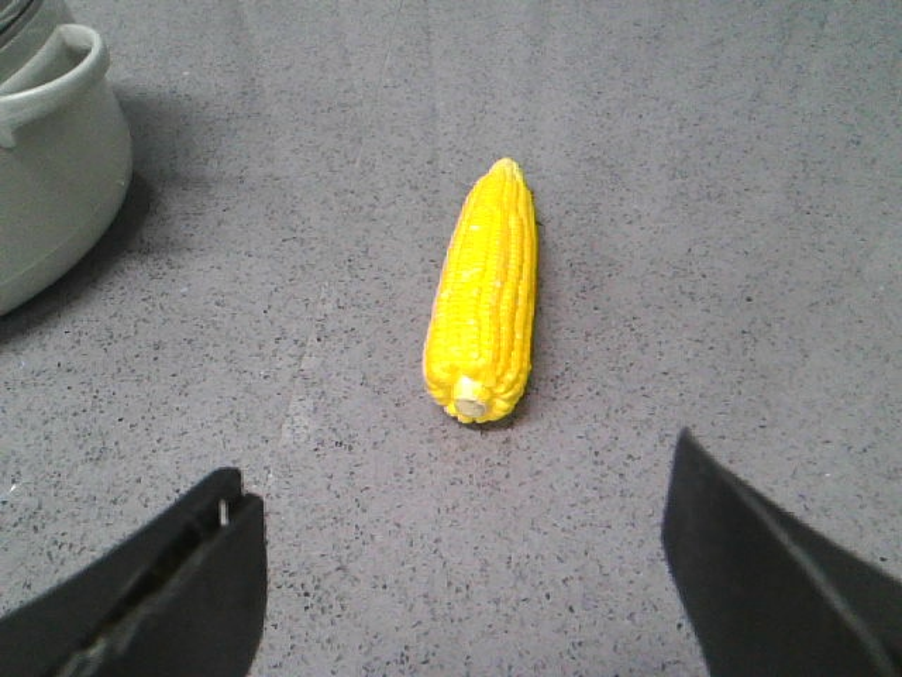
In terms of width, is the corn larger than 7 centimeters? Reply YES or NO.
NO
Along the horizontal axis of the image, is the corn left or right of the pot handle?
right
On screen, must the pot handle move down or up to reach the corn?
down
